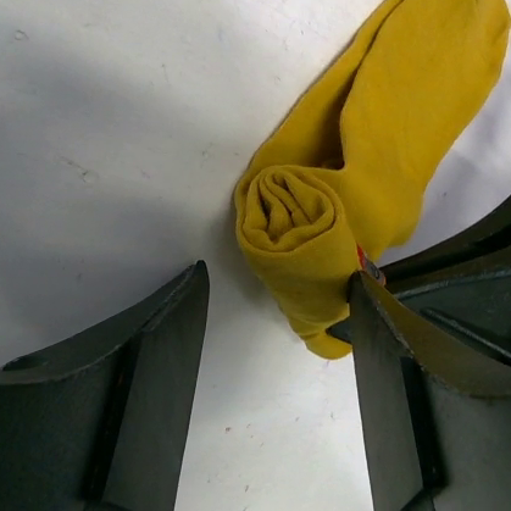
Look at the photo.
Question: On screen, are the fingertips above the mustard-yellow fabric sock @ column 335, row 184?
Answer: No.

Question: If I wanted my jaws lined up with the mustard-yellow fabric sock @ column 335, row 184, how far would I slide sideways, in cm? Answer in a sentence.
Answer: Measured sideways from the fingers, the position of the mustard-yellow fabric sock is 1.8 cm to the right.

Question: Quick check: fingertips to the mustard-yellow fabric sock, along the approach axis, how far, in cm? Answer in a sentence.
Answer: The mustard-yellow fabric sock lies ahead of the gripper tips, along the gripper axis, by 3.0 cm.

